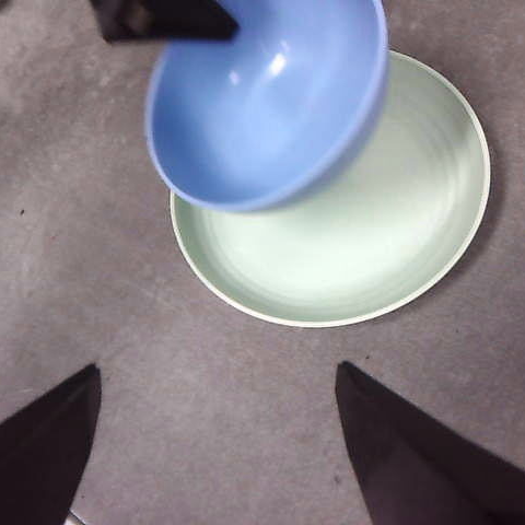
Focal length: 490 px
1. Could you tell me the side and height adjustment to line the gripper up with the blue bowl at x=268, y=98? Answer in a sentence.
In the wrist camera view, aligning the jaws with the blue bowl at x=268, y=98 takes a move of 29 mm right and 56 mm up.
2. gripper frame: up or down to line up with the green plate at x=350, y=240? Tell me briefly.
Shift down.
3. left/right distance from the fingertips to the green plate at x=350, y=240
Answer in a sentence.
Measured sideways from the fingers, the position of the green plate at x=350, y=240 is 87 mm right.
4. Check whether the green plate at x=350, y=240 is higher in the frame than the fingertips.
Yes.
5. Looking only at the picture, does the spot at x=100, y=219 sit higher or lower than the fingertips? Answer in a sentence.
The spot at x=100, y=219 is higher in the picture.
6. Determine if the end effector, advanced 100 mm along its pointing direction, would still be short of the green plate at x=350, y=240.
yes
